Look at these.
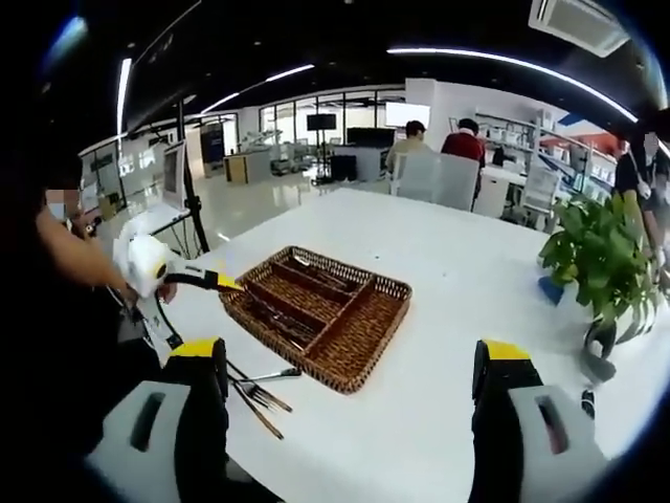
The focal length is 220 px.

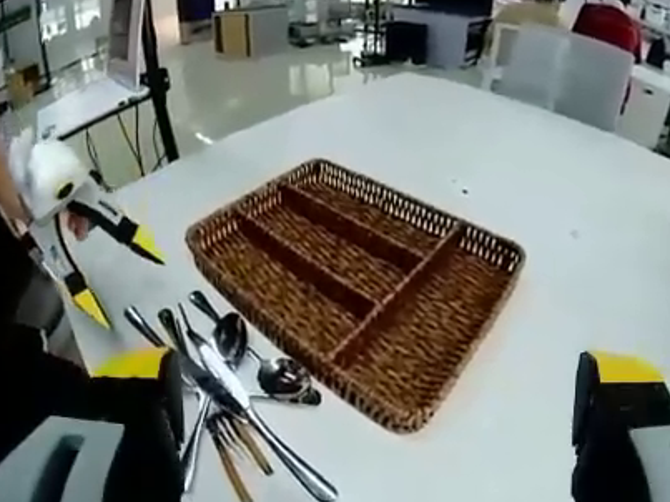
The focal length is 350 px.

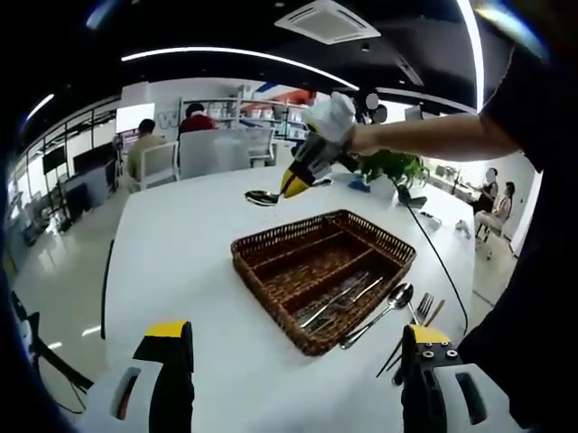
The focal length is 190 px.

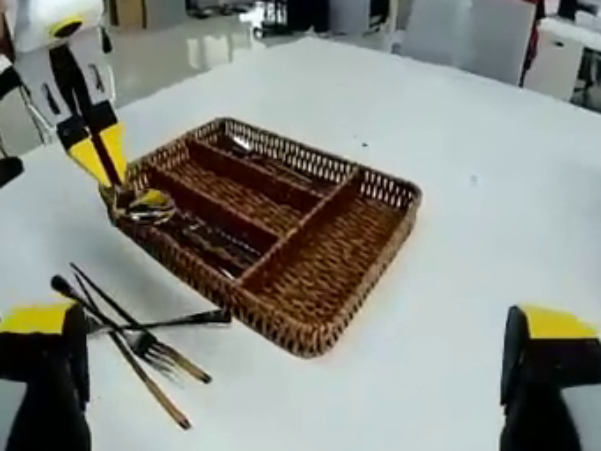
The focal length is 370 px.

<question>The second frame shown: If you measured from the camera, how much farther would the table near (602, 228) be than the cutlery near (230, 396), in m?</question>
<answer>0.15 metres</answer>
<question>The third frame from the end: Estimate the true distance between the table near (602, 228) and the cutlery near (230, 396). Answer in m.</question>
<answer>0.60 metres</answer>
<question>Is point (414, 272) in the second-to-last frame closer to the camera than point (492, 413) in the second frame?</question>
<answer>no</answer>
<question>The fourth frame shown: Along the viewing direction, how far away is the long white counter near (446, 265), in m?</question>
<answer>0.45 metres</answer>
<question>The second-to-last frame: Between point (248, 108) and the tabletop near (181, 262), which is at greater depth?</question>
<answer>point (248, 108)</answer>
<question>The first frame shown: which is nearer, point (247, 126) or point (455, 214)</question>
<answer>point (455, 214)</answer>
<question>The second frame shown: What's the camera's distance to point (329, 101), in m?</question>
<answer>0.89 metres</answer>
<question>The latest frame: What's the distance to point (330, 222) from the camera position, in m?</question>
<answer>0.46 metres</answer>
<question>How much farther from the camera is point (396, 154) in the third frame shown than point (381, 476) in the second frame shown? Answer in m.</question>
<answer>0.42 metres</answer>
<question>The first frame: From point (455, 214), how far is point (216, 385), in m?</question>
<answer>1.07 metres</answer>
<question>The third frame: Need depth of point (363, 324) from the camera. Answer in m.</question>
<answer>0.28 metres</answer>
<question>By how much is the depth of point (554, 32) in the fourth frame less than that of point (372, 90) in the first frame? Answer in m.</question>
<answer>2.94 metres</answer>
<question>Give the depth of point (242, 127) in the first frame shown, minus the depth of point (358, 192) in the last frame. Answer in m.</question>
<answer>5.09 metres</answer>
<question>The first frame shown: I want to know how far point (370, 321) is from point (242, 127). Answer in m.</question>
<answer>7.16 metres</answer>
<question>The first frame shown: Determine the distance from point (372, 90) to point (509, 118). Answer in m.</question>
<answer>3.63 metres</answer>
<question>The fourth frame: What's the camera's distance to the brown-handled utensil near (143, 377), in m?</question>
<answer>0.30 metres</answer>
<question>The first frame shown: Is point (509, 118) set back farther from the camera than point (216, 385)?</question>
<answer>yes</answer>
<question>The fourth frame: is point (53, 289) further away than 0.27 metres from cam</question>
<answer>yes</answer>
